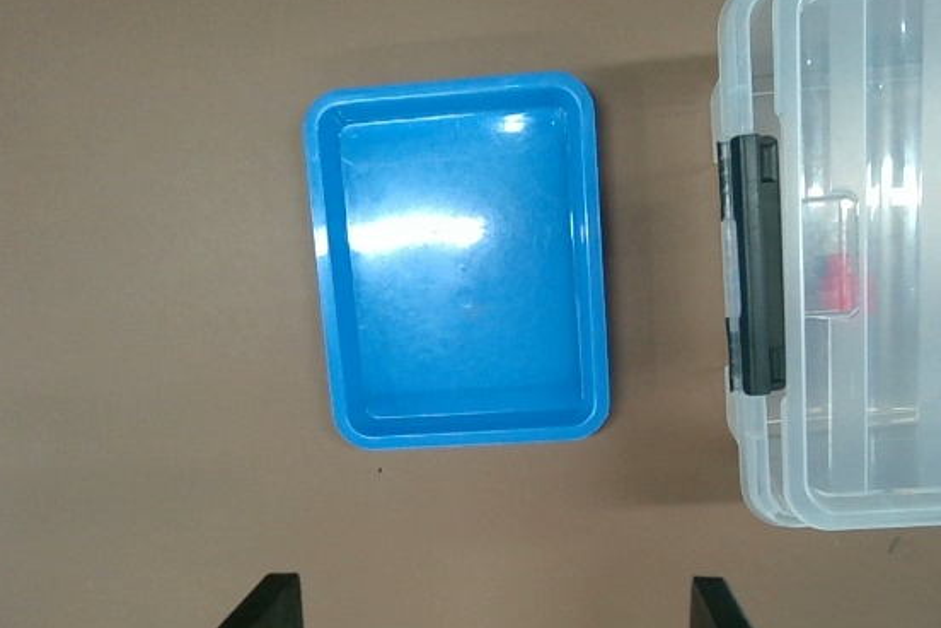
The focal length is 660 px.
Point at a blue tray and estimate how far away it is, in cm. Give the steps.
Pixel: (454, 188)
Opposite edges: (446, 83), (470, 442)
Size in the image = sqrt((470 - 446)^2 + (442 - 83)^2) = 360 px
Real size ≈ 32.8 cm
Distance from the camera = focal length * real size / size in the image = 660 * 32.8 / 360 = 60.1 cm
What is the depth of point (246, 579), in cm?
69.2
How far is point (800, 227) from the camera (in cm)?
45.6
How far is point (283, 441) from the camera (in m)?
0.668
